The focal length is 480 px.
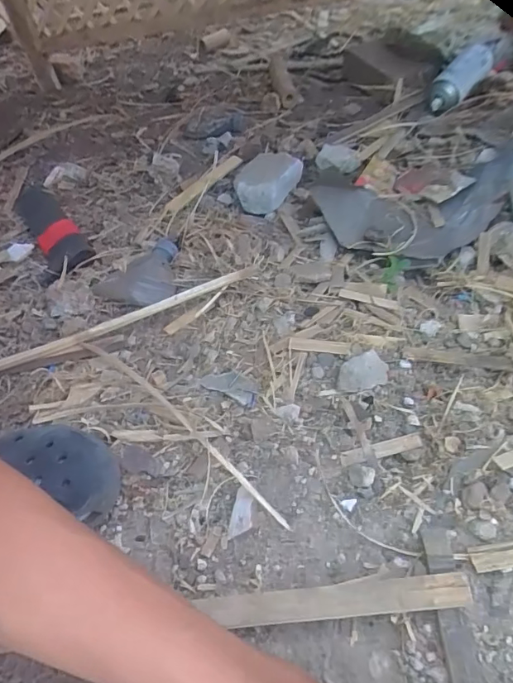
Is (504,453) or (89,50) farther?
(89,50)

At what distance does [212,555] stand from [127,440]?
5.38 inches

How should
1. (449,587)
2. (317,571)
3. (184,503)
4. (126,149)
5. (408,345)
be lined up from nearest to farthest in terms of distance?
(449,587), (317,571), (184,503), (408,345), (126,149)

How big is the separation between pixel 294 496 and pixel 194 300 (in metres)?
0.277

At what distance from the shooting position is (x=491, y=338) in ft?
1.665

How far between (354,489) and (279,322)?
0.204 meters

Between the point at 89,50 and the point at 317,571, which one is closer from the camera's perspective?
the point at 317,571

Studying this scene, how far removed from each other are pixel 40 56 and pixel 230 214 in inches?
32.00

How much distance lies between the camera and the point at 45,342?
22.18 inches

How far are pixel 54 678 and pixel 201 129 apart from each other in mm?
902

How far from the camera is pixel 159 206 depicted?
30.68 inches

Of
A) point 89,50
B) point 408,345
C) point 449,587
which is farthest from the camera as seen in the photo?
point 89,50

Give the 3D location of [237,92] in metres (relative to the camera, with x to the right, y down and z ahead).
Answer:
(-0.044, -0.560, 1.067)

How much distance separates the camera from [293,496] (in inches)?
16.27

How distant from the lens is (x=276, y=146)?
0.847 meters

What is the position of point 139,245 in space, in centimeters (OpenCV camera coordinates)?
(-17.0, -14.0, 69.3)

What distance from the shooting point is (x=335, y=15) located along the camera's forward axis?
4.664ft

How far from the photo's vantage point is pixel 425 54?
0.924 m

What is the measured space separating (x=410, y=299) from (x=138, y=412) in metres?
0.337

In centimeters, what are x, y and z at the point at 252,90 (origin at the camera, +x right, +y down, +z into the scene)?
(-0.8, -56.5, 107.1)

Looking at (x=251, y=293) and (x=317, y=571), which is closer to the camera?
(x=317, y=571)

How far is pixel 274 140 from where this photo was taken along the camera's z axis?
872 mm

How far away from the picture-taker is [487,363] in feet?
1.523
